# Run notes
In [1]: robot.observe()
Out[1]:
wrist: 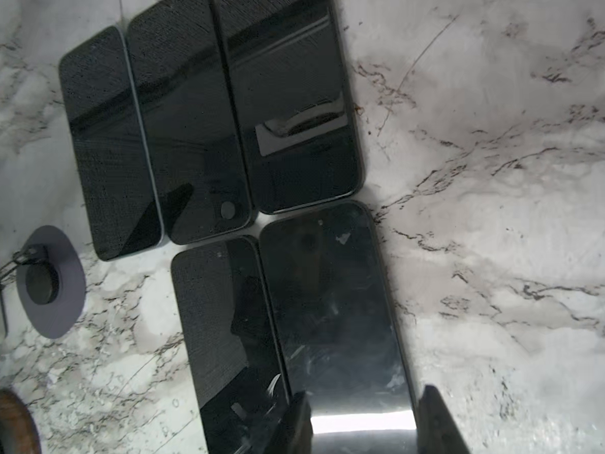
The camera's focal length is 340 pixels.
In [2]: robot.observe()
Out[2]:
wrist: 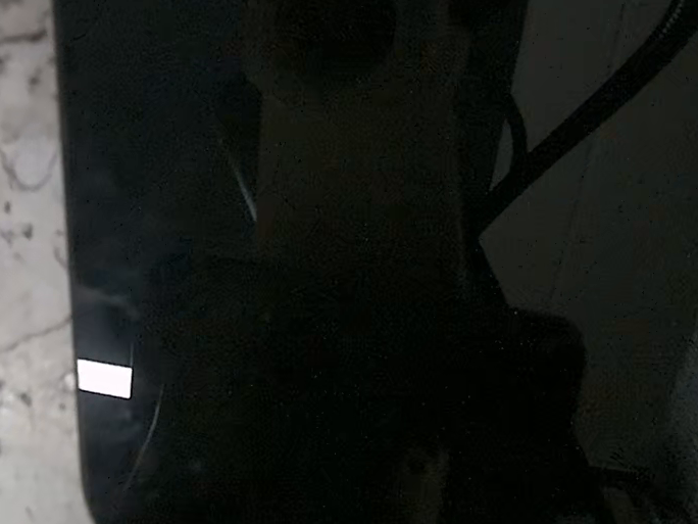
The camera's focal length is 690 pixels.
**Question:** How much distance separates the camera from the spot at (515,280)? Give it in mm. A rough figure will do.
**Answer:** 83 mm

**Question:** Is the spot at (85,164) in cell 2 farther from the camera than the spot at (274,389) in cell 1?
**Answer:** no

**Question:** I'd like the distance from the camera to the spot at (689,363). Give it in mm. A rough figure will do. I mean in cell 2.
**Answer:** 87 mm

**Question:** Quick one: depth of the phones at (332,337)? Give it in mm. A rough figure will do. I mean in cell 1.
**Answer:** 192 mm

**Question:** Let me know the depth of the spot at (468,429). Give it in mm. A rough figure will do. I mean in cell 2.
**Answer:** 87 mm

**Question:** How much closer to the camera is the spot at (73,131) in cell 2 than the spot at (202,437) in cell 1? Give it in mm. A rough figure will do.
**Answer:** 174 mm

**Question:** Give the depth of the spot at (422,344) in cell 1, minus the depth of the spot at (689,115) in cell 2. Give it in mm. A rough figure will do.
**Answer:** 96 mm

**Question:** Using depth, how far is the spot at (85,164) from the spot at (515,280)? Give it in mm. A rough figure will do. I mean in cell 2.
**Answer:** 51 mm

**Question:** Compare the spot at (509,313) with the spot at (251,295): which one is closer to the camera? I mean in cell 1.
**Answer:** the spot at (509,313)

